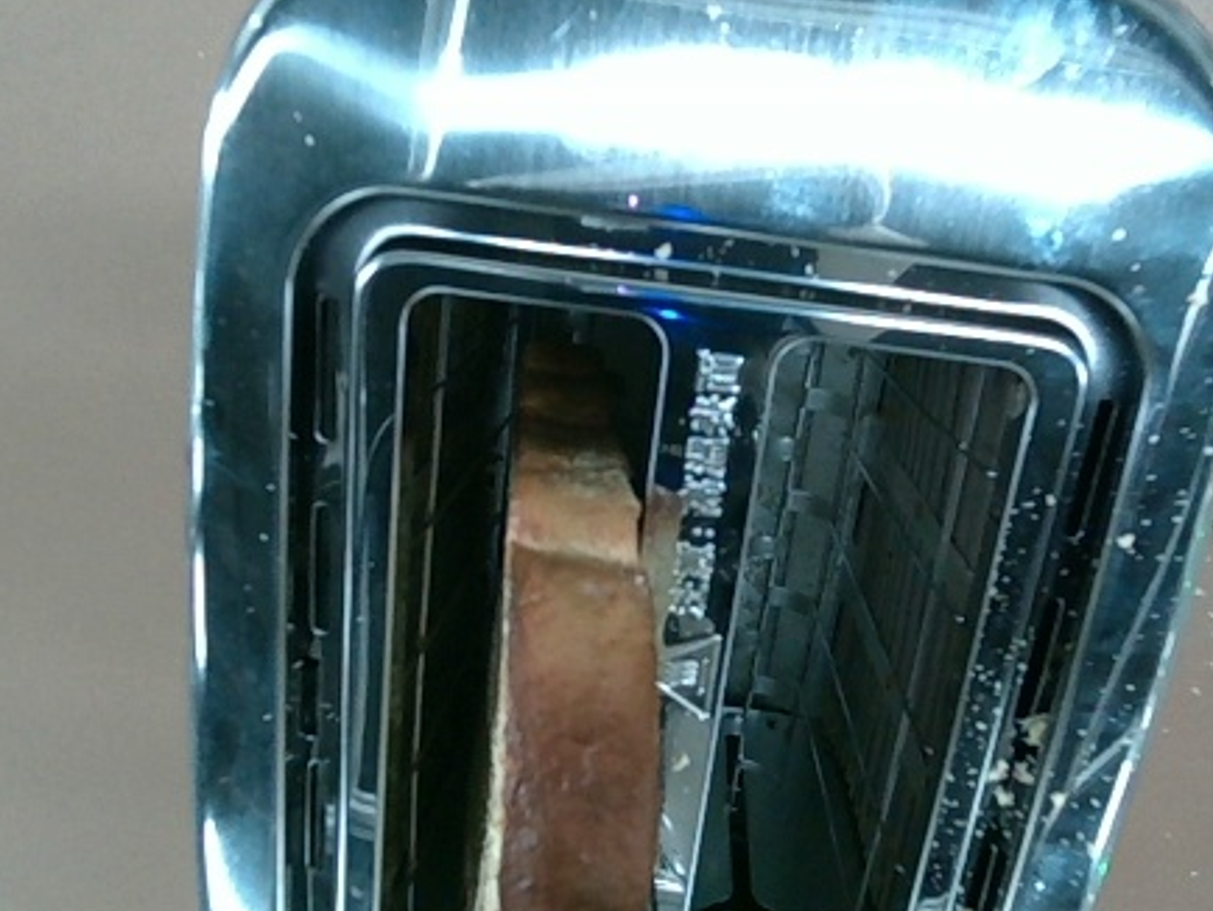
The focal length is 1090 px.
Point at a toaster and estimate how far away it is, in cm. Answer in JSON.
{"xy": [881, 185], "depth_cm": 13.9}
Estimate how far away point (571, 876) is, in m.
0.12
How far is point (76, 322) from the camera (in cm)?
33.5
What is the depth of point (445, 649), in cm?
18.7
